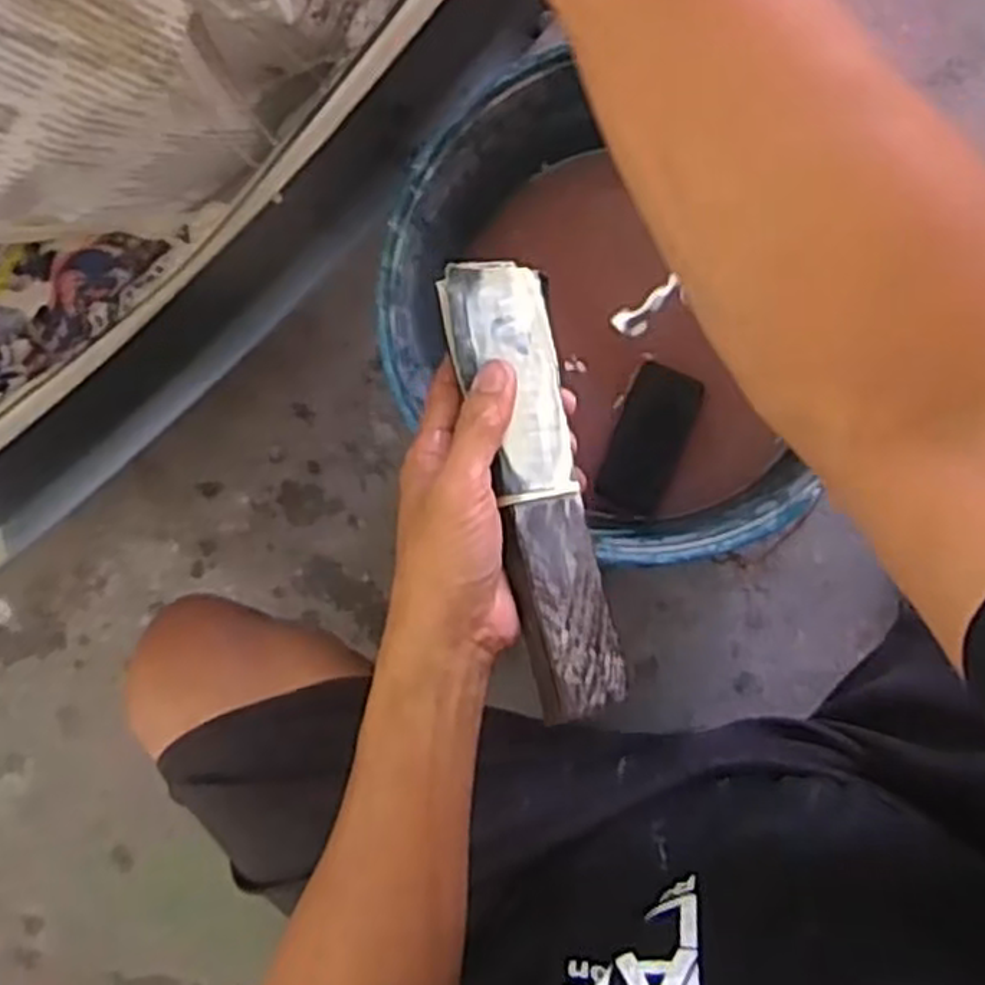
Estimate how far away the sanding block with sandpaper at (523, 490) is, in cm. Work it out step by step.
Opposite edges: (483, 260), (582, 718)
Physical size ≈ 23.2 cm
Size in pixels = √((582 - 483)² + (718 - 260)²) = 469 px
Focal length ≈ 980 px
Distance = focal length · physical size / size in pixels = 980 · 23.2 / 469 = 48.5 cm
